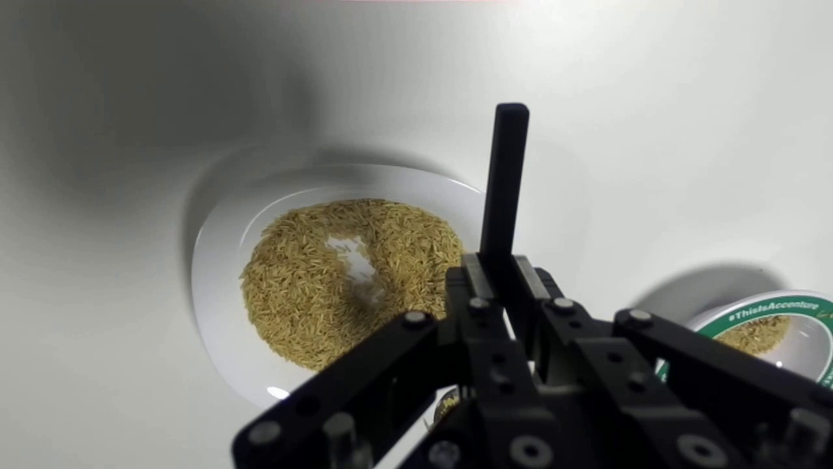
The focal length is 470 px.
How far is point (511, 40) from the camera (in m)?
0.275
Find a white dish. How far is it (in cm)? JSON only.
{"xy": [218, 306], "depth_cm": 31.8}
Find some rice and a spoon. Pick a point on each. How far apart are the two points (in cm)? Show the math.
Rice: at (299, 294), depth ~ 32.8 cm
Spoon: at (507, 176), depth ~ 15.8 cm
Difference across the image ~ 12.7 cm
Depth difference = 32.8 - 15.8 = 17.0 cm
Straight-line distance = sqrt(difference across the image**2 + depth difference**2) = sqrt(12.7**2 + 17.0**2) = 21.2 cm
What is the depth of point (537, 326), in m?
0.135
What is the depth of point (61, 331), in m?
0.339
